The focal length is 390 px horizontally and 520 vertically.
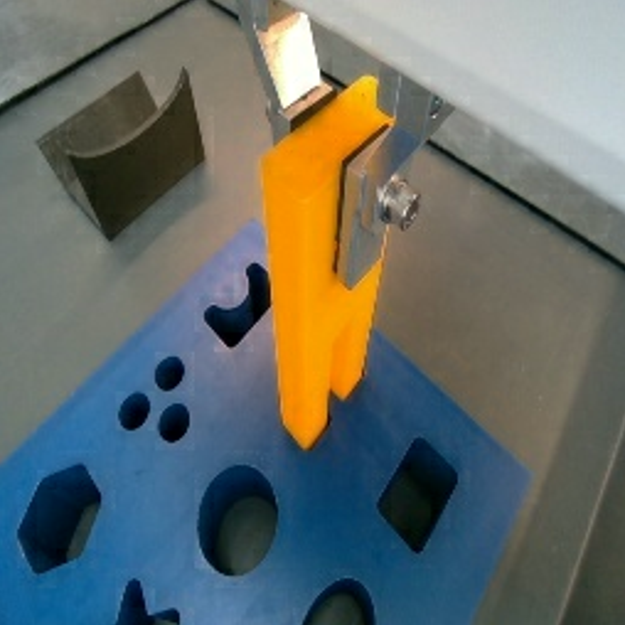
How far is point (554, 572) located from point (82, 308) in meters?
0.38

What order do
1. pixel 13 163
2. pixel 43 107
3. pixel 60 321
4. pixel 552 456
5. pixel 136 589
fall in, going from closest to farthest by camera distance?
pixel 136 589 < pixel 552 456 < pixel 60 321 < pixel 13 163 < pixel 43 107

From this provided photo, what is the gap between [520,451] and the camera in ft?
0.88

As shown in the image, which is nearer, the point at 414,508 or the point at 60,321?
the point at 414,508

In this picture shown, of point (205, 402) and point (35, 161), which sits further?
point (35, 161)

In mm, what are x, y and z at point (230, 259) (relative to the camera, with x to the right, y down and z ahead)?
(-60, -29, 280)

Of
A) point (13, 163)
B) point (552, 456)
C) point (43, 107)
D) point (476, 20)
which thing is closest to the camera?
point (476, 20)

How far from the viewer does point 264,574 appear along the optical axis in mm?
192

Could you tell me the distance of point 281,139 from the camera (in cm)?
12.5

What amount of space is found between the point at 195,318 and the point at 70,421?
0.287 feet

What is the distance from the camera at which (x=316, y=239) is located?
0.12 meters

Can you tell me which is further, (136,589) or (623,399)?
(623,399)

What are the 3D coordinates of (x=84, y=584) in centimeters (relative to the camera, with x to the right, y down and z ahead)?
(-11.5, 10.3, 19.0)

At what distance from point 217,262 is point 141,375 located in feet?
0.26

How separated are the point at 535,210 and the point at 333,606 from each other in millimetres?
318

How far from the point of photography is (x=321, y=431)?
22.1cm

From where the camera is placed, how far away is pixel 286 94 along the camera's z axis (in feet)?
0.40

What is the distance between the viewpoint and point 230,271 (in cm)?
27.6

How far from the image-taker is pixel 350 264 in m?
0.13

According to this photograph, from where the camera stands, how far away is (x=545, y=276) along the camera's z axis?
1.092ft

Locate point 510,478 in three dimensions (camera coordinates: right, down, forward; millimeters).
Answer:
(108, 68, 211)

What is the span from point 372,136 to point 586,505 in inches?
9.76

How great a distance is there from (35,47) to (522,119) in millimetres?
576
